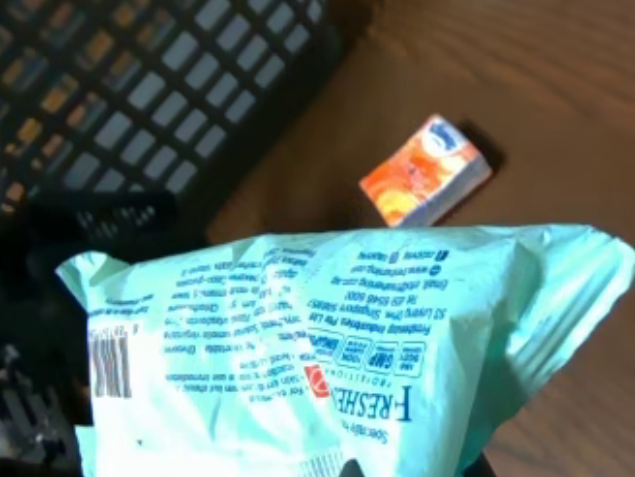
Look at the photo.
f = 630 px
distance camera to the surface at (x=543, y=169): 37.4 cm
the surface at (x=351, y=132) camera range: 49.3 cm
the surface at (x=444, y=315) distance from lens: 8.7 cm
